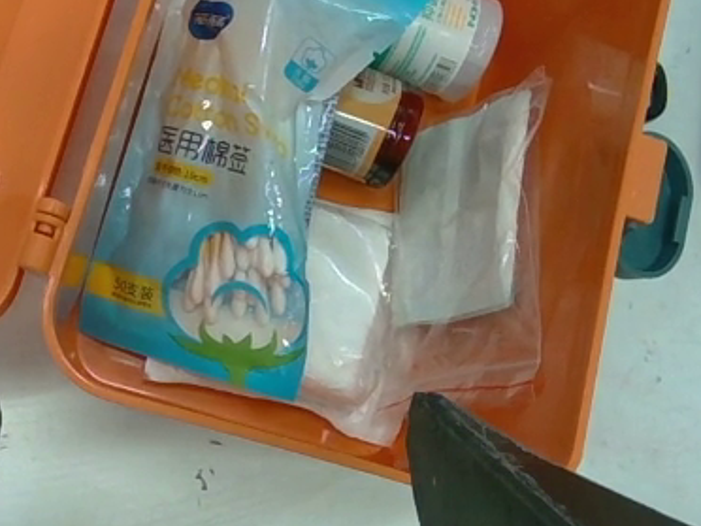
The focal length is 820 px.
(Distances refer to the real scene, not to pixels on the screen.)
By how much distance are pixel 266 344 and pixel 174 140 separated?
0.270 feet

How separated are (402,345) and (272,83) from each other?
113mm

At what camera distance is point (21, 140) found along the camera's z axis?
0.701 ft

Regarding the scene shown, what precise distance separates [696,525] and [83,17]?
0.346 m

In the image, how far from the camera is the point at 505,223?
0.308 meters

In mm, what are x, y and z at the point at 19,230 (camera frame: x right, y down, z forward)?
(-87, -9, 204)

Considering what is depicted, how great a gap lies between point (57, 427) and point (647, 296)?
0.906 ft

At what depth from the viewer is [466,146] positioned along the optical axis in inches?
13.19

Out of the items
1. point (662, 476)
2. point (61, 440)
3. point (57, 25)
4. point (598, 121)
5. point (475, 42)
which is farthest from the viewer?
point (662, 476)

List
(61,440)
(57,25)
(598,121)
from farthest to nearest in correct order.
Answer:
(61,440)
(598,121)
(57,25)

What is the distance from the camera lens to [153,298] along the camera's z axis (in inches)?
11.95

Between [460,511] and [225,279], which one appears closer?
[460,511]

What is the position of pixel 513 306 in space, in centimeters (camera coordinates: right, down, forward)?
(5.4, 1.5, 28.9)

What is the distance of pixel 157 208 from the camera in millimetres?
300

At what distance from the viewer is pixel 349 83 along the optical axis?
1.059 feet

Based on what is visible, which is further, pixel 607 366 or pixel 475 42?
pixel 607 366

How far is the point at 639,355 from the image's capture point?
15.74 inches

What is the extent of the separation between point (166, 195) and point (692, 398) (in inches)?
10.46

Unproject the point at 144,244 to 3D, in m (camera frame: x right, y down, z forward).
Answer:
(-0.078, -0.007, 0.302)

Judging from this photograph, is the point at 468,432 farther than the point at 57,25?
No

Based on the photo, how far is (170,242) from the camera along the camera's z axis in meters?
0.299

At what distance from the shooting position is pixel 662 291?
410 millimetres

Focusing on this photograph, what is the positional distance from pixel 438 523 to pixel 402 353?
200mm
